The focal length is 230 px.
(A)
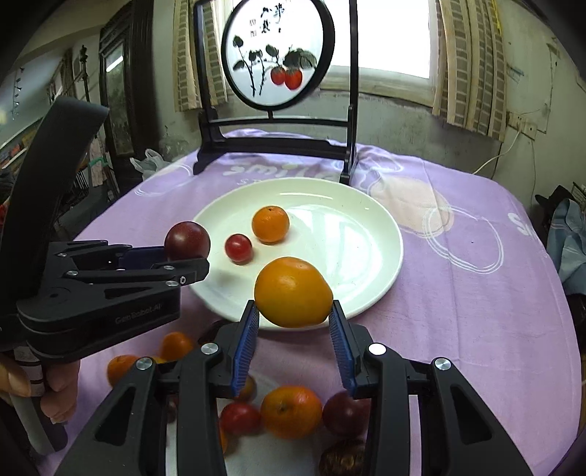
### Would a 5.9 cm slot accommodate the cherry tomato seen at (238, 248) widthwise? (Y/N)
Y.

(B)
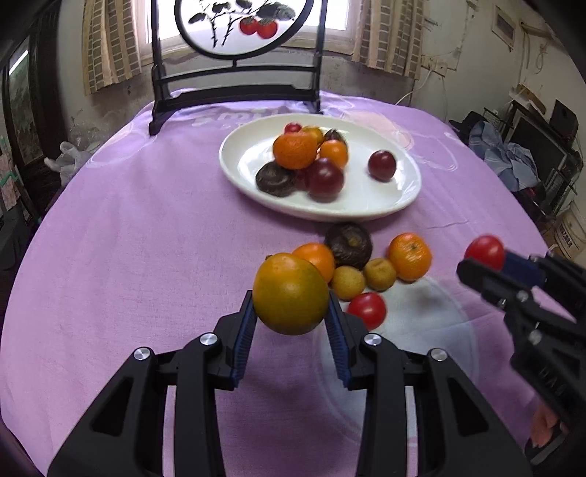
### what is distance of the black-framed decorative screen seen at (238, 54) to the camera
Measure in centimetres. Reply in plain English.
The camera is 32.3 cm from the black-framed decorative screen seen at (238, 54).

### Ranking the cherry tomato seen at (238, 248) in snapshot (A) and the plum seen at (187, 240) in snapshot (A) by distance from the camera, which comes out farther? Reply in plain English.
I'd go with the cherry tomato.

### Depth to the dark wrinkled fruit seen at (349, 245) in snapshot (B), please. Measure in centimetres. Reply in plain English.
Close to 18.0 cm.

